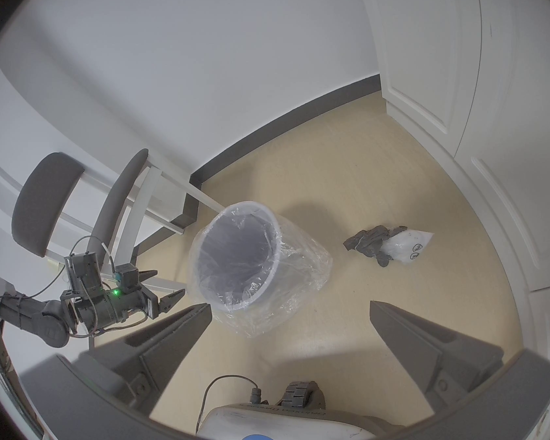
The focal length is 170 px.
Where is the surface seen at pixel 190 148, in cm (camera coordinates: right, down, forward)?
(-45.6, -38.0, 82.8)

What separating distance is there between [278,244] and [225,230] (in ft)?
0.591

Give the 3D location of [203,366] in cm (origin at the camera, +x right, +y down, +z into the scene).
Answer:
(-28.9, 56.3, 50.4)

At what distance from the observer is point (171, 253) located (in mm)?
891

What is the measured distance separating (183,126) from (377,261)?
0.974 metres

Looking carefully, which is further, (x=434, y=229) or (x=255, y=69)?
(x=255, y=69)

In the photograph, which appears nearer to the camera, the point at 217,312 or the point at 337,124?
the point at 217,312

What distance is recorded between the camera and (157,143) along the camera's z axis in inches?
29.58

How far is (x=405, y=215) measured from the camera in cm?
40.5

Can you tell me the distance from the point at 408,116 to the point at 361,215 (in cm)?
41.3

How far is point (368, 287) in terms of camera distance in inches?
15.14

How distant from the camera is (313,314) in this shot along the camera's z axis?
0.424 metres

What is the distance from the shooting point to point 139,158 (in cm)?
39.4

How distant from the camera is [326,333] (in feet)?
1.264

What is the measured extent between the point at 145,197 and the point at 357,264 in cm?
62.4

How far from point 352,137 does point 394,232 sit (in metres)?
0.461

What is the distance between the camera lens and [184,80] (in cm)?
54.1

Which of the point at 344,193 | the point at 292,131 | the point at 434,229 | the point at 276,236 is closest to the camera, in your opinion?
the point at 276,236

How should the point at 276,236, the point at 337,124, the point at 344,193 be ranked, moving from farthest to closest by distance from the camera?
1. the point at 337,124
2. the point at 344,193
3. the point at 276,236

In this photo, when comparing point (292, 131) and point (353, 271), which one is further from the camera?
point (292, 131)

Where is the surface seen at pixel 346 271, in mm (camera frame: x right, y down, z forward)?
(197, 142, 431)

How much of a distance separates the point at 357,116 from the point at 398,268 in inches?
26.54

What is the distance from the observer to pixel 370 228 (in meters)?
0.445
